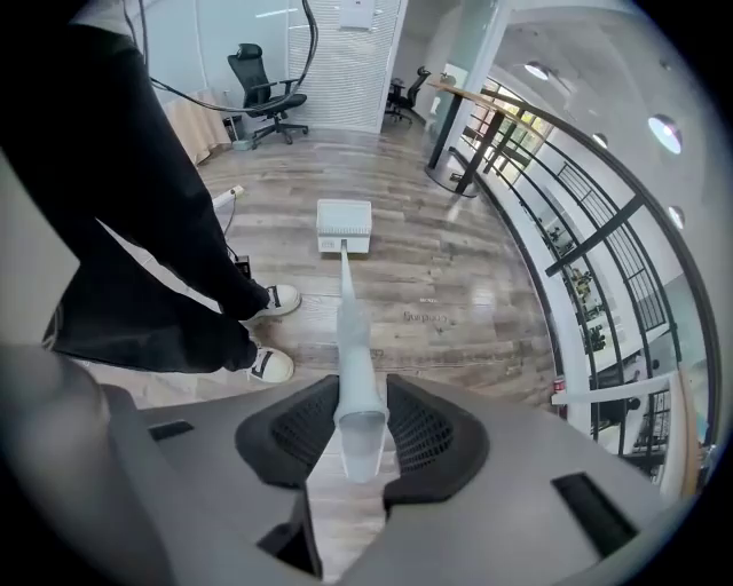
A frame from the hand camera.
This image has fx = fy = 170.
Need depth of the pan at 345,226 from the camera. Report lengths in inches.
28 inches
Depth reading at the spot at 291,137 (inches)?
51 inches
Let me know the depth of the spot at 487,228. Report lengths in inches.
43 inches
